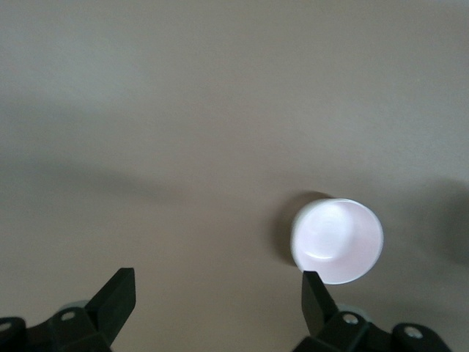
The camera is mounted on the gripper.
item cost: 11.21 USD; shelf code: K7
**Question:** The gripper must shift which way to line up with the pink bowl near 338,240, left or right?
**Answer:** right

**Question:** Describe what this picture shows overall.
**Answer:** A plain, greyish-beige surface fills most of the view, with soft shadows across it. A small, round, pale pinkish-white container sits toward the lower right, and two black gripper fingers reach in from the bottom edge.

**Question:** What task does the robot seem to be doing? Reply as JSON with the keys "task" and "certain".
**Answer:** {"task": "possibly reaching for or releasing a small round container", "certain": false}

**Question:** What's the camera's distance to the pink bowl near 338,240 (mm)?
**Answer:** ~408 mm

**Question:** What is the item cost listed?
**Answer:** 11.21 USD

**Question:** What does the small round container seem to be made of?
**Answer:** It looks like smooth plastic, though it could be a glazed ceramic.

